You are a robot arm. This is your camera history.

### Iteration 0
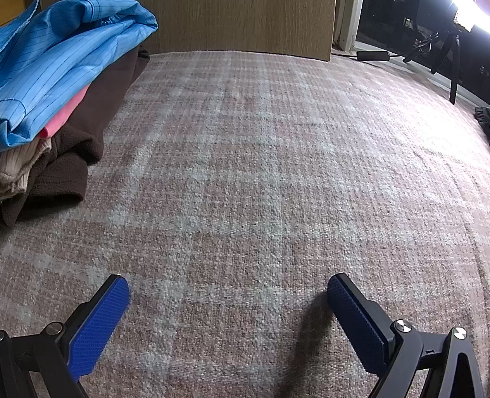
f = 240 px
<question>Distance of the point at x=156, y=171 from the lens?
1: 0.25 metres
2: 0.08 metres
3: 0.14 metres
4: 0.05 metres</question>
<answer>3</answer>
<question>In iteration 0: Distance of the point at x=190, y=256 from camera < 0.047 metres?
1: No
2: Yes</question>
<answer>1</answer>
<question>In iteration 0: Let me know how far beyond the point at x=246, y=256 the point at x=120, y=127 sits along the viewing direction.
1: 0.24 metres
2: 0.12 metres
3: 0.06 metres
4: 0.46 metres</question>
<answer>3</answer>

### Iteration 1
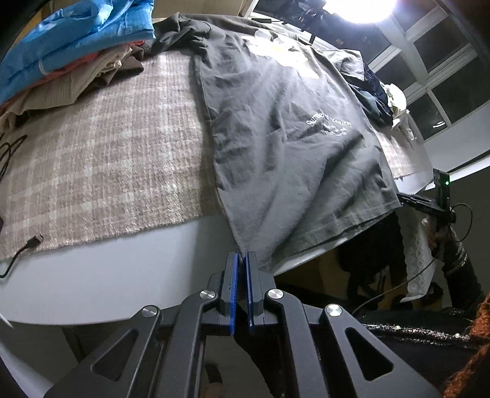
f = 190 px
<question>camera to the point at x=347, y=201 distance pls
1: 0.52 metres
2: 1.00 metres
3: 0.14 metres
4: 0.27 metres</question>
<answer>4</answer>
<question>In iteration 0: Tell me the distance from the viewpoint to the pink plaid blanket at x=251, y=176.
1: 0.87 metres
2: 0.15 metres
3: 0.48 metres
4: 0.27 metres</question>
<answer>2</answer>
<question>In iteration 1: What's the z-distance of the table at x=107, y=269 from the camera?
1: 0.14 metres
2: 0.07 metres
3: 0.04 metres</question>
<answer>1</answer>

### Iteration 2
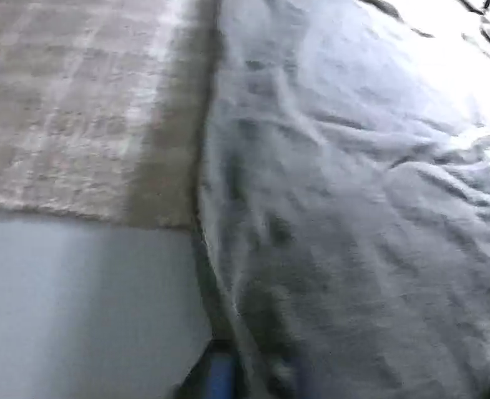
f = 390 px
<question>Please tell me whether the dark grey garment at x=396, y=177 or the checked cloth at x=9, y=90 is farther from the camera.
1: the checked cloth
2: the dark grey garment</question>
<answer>2</answer>
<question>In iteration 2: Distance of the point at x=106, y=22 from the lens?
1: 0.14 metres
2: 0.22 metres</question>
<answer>2</answer>

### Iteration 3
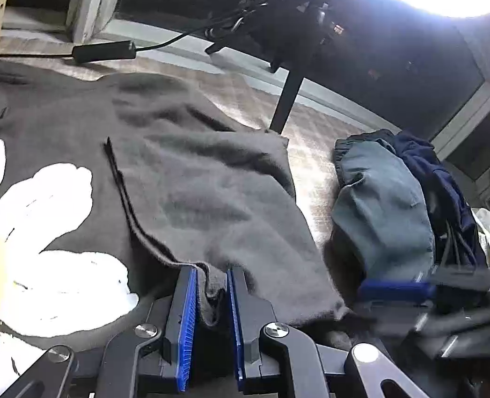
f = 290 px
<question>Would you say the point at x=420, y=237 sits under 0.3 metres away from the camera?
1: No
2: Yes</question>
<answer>2</answer>
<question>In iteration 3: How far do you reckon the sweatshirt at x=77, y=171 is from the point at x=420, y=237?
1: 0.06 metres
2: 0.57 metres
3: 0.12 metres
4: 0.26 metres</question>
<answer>4</answer>
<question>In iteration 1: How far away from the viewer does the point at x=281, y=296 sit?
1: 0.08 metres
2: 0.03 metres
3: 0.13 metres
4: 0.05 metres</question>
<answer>1</answer>
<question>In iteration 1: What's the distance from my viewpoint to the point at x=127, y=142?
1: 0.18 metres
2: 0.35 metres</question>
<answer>1</answer>
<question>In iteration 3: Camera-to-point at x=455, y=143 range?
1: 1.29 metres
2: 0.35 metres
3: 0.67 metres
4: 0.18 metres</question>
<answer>3</answer>
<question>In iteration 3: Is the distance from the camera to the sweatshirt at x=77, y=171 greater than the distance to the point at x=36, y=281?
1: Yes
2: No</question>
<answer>1</answer>
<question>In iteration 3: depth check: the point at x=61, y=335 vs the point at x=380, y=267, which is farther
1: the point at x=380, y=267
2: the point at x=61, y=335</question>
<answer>1</answer>
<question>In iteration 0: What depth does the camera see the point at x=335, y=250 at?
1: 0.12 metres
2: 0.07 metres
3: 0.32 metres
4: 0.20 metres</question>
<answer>1</answer>
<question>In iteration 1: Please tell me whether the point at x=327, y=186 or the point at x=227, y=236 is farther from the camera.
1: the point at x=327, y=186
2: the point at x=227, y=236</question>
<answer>1</answer>
